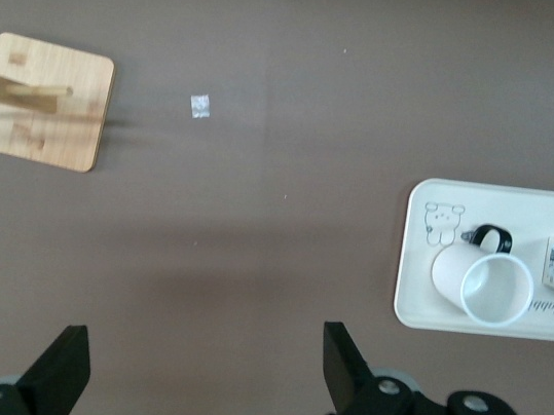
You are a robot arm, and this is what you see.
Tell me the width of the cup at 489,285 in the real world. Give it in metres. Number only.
0.098
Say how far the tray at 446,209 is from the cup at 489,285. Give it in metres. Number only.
0.130
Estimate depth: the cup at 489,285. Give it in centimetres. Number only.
57.9
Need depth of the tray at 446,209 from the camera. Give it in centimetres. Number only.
57.6
